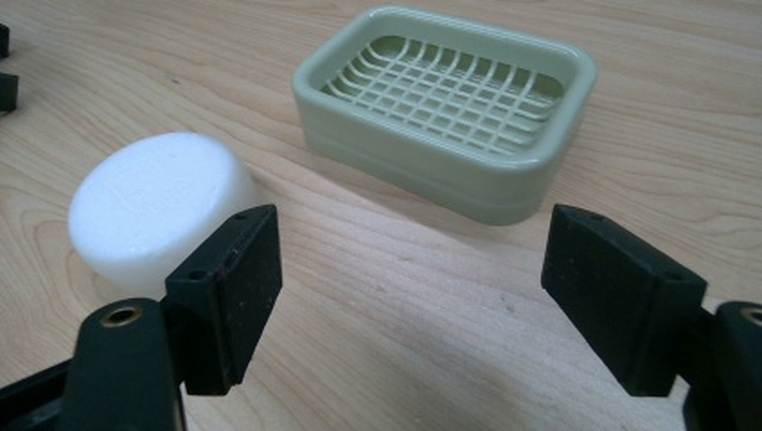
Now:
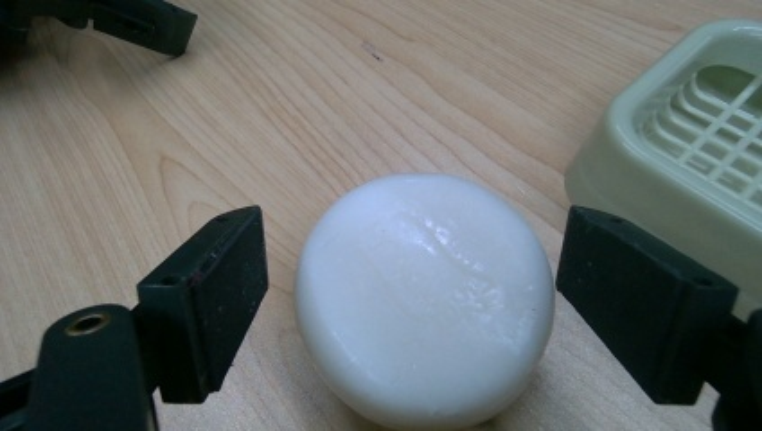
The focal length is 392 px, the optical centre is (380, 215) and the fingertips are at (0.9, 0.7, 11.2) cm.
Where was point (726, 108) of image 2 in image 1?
[391, 61]
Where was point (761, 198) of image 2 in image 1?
[403, 108]
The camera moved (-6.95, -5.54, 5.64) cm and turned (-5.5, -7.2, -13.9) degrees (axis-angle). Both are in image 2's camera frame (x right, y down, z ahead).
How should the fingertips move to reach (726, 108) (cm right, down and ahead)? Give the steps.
Same point in image 1: (391, 61)
Lens distortion: small
With the camera's turn undone = (391, 61) rotated by (5.5, 7.2, 13.9) degrees = (486, 27)
Shift in x = 486 - 726 = -240 px
Pixels from centre = 486 - 380 = 106 px
Depth = (focal length · move right - pixels from centre · move ahead) / shift = (392 · (-6.95) - 106 · 5.64) / (-240) = (-2724.4 - 597.84) / (-240) = -3322.24 / (-240) = 13.8 cm
Right of the camera = (x - centre x) · depth / focal length = (726 - 380) · 13.8 / 392 = 12.2 cm
Down from the camera = (y - centre y) · depth / focal length = (108 - 215) · 13.8 / 392 = -3.8 cm
Offset = (right, down, depth) - fingertips = (12.2, -3.8, 13.8) - (0.9, 0.7, 11.2) = (11.3, -4.5, 2.6) cm
Between the fingers? no
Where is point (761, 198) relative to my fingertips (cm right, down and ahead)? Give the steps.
Same point in image 1: (403, 108)
Lens distortion: small
With the camera's turn undone = (403, 108) rotated by (5.5, 7.2, 13.9) degrees = (485, 79)
Shift in x = 485 - 761 = -276 px
Pixels from centre = 485 - 380 = 105 px
Depth = (focal length · move right - pixels from centre · move ahead) / shift = (392 · (-6.95) - 105 · 5.64) / (-276) = (-2724.4 - 592.2) / (-276) = -3316.6 / (-276) = 12.0 cm
Right of the camera = (x - centre x) · depth / focal length = (761 - 380) · 12.0 / 392 = 11.7 cm
Down from the camera = (y - centre y) · depth / focal length = (198 - 215) · 12.0 / 392 = -0.5 cm
Offset = (right, down, depth) - fingertips = (11.7, -0.5, 12.0) - (0.9, 0.7, 11.2) = (10.8, -1.2, 0.8) cm
Between the fingers? no
